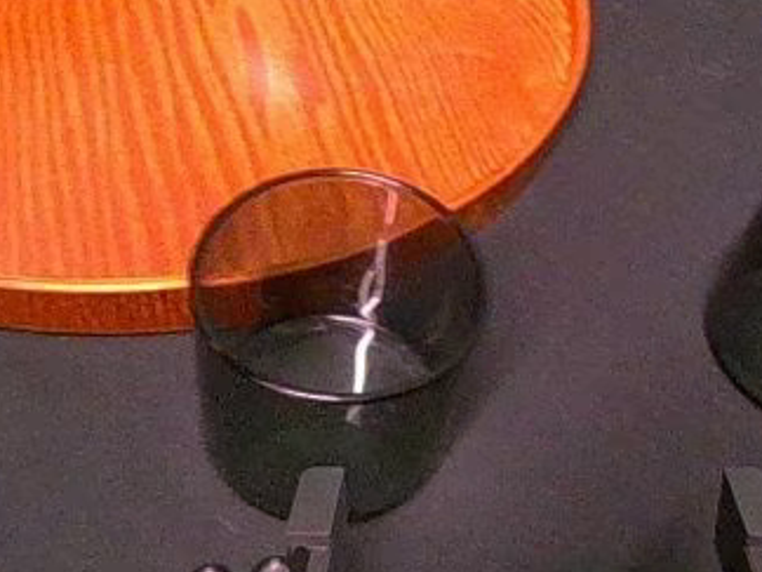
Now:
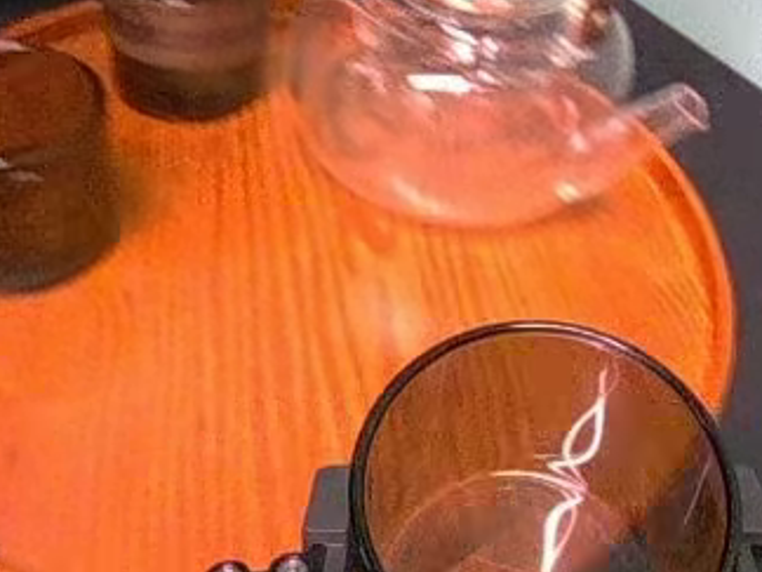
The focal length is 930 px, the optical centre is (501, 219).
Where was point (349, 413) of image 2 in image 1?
[222, 122]
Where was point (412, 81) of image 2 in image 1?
out of view
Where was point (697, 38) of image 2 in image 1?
out of view
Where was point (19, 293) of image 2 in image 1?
out of view
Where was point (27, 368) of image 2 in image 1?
out of view
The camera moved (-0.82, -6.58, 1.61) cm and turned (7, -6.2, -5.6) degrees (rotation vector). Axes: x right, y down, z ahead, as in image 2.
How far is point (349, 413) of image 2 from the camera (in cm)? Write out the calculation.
In image 1: (222, 122)
Lens distortion: small
With the camera's turn undone = (222, 122) rotated by (-7, 6.2, 5.6) degrees = (335, 216)
Shift in y = 216 − 413 = -197 px
Pixels from centre = 216 − 219 = -3 px
Depth = (focal length × move down − pixels from centre × move ahead) / shift = (930 × (-6.58) − (-3) × 1.61) / (-197) = (-6119.4 − (-4.83)) / (-197) = -6114.57 / (-197) = 31.0 cm
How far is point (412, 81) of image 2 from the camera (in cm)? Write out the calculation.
In image 1: out of view, so can't triangulate
Estimated depth ≈ 34.5 cm
